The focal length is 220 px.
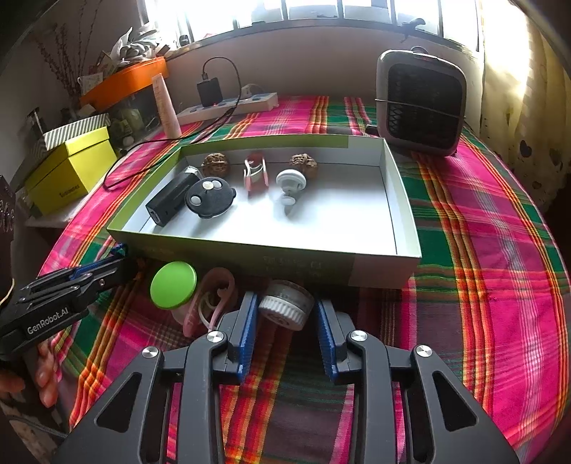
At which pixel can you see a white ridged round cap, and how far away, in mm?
[286,311], 102 mm

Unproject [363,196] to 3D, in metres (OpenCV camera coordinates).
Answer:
(0.070, -0.038, 0.183)

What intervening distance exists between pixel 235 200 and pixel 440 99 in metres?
0.259

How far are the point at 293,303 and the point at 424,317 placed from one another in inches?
3.32

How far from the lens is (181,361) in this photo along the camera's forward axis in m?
0.066

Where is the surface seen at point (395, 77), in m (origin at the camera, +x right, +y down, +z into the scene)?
(0.127, -0.182, 0.174)

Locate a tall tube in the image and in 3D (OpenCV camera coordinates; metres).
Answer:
(168, 107), at (-0.221, -0.253, 0.322)

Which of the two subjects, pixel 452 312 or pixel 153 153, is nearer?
pixel 452 312

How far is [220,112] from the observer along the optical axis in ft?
1.333

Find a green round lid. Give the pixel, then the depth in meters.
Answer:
[173, 285], 0.115 meters

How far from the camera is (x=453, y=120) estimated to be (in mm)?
171

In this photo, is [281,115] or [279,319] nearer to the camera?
[279,319]

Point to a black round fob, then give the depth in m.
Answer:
(211,196), 0.184 m

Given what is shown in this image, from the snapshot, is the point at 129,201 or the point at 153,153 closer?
the point at 129,201

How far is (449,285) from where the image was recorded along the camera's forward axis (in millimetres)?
119

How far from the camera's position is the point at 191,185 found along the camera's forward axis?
0.665 ft

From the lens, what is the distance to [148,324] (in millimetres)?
129

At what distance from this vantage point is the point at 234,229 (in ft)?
0.579

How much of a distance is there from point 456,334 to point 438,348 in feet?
0.056

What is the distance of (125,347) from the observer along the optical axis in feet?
0.382

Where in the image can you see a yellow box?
(71,167)

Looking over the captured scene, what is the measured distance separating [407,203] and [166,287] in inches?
6.24

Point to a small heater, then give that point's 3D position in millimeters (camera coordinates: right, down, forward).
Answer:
(423, 103), at (160, -156, 178)
